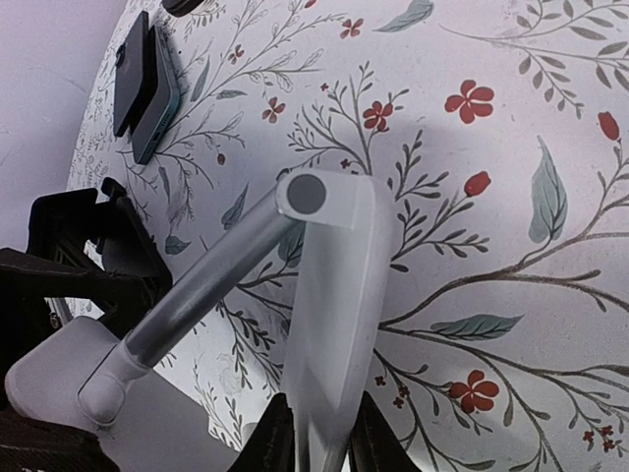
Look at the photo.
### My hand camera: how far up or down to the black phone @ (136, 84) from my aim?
102 mm up

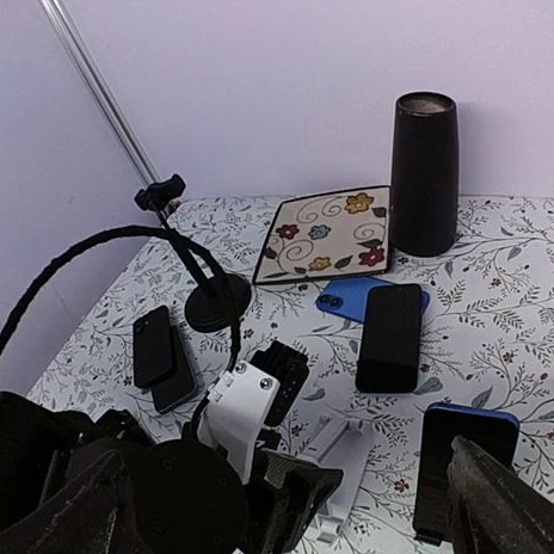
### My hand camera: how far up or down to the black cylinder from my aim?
16 mm up

